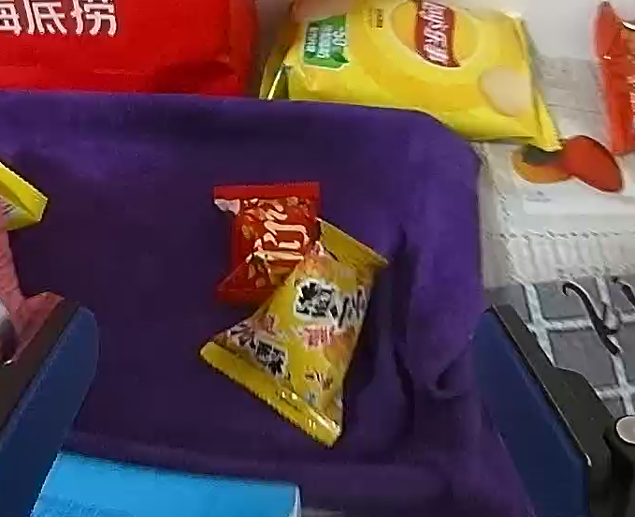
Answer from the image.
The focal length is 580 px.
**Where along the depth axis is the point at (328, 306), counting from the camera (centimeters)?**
22.5 cm

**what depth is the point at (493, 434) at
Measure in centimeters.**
22.0 cm

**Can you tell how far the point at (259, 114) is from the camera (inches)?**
12.5 in

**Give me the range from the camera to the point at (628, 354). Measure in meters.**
0.265 m

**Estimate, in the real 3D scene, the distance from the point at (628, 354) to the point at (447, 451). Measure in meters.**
0.126 m

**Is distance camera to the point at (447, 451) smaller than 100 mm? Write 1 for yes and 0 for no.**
0

